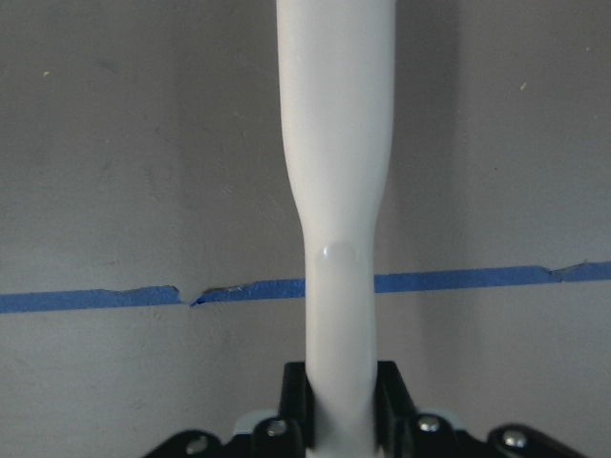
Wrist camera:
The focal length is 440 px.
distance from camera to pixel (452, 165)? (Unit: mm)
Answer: 219
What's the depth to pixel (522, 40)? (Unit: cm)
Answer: 21.0
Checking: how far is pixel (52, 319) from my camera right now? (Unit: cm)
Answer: 22.7
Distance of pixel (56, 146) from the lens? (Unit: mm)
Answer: 214
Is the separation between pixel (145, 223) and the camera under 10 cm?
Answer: Nope
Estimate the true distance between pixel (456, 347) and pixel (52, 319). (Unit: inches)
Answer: 8.3
